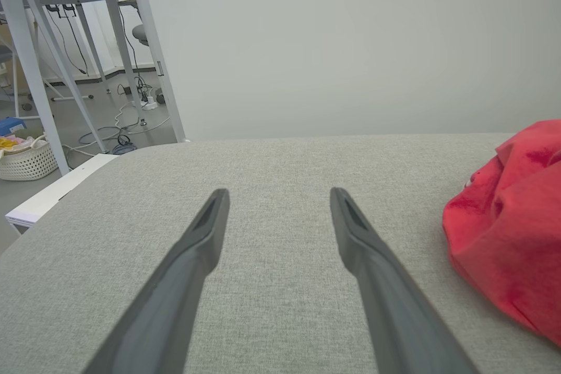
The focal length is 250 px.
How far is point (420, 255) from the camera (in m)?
0.216
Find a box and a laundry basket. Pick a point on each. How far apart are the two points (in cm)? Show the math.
Box: pixel (3, 127), depth ≈ 117.9 cm
Laundry basket: pixel (26, 165), depth ≈ 104.9 cm
Difference in the image plane ≈ 32.1 cm
Depth difference = 117.9 - 104.9 = 13.0 cm
Distance = √(difference in the image plane² + depth difference²) = √(32.1² + 13.0²) = 34.6 cm
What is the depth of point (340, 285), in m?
0.202
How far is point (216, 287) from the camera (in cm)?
21.0
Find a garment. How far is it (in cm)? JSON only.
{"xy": [522, 218], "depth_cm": 14.5}
